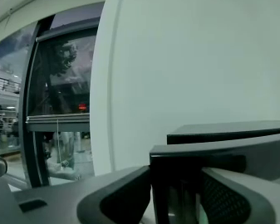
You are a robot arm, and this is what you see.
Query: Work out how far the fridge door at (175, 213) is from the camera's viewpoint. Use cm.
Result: 9.5 cm.
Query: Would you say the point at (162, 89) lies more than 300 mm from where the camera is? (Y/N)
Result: Y.
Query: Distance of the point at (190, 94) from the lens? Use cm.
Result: 54.6 cm.
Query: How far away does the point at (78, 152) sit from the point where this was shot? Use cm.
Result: 99.7 cm.
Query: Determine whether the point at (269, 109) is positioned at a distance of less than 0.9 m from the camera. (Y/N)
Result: Y.
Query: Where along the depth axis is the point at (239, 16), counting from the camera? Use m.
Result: 0.502 m.
